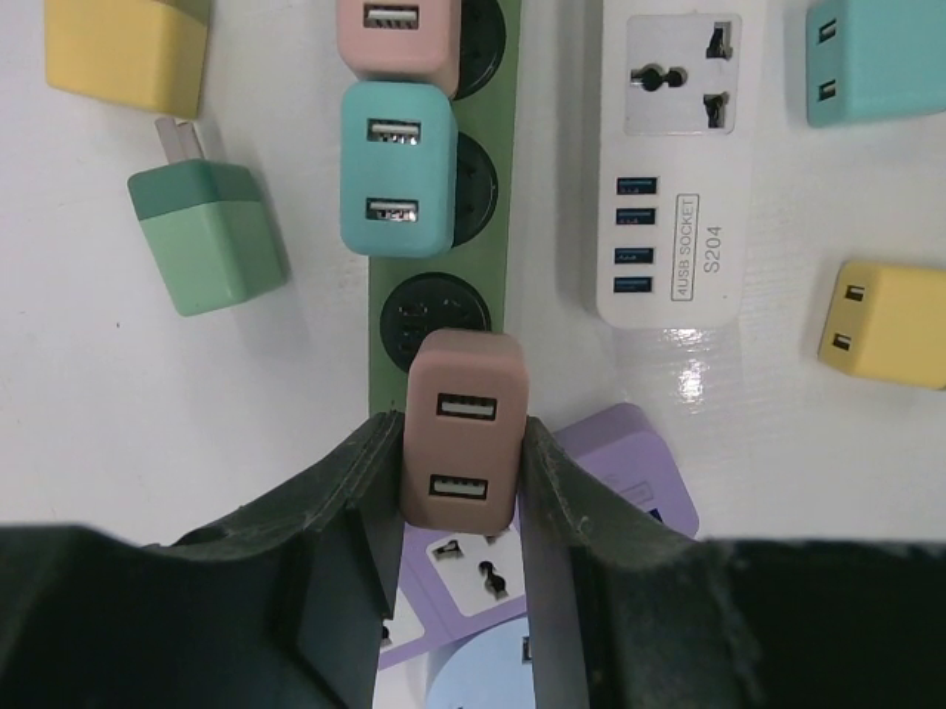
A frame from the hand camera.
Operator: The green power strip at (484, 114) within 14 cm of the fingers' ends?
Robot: yes
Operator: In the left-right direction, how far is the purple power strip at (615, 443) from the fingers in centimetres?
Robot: 5.1 right
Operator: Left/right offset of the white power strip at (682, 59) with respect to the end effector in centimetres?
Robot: 6.4 right
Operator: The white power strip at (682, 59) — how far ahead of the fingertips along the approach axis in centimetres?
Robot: 9.7
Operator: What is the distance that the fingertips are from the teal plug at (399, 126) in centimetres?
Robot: 7.4
